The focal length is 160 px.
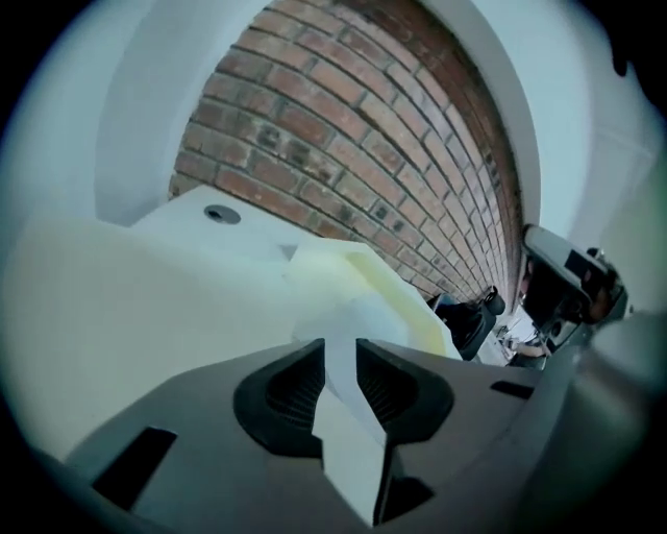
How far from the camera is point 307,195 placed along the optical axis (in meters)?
0.346

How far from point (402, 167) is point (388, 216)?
0.451ft

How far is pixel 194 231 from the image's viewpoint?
185 mm

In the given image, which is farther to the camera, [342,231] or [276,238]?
[342,231]

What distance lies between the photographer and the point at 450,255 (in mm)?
594

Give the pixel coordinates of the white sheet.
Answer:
(346, 313)

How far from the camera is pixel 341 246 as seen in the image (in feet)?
1.146

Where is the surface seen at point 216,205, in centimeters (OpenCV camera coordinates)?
(-22.9, -11.3, 24.8)

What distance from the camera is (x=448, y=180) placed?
0.386m

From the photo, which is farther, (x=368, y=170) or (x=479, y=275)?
(x=479, y=275)

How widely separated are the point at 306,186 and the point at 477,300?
1.544 m

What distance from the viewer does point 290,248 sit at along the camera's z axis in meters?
0.297

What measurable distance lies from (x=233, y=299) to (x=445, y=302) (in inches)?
37.33

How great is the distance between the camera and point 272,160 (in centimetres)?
28.1

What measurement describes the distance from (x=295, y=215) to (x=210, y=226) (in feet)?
0.655

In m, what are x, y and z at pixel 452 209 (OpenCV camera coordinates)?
(0.401, -0.193, 0.452)

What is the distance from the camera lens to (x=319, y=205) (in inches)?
14.46

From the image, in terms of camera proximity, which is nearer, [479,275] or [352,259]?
[352,259]
